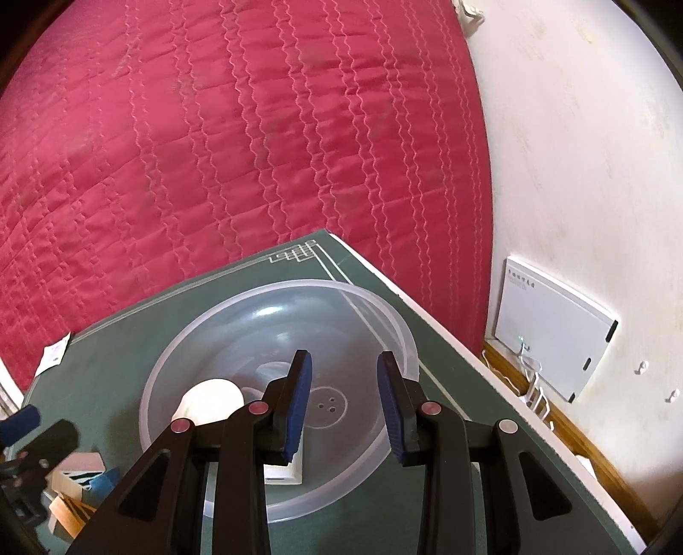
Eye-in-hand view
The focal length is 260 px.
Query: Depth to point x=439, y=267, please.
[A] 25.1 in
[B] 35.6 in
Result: A
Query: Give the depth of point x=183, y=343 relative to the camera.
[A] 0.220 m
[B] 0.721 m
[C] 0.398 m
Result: A
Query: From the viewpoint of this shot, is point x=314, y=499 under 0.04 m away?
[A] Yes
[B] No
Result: B
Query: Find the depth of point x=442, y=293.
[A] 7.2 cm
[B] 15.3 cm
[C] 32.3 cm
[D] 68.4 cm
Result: D
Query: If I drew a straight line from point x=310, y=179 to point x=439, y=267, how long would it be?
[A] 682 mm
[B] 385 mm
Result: B
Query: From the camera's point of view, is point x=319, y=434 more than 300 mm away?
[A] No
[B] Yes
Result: A
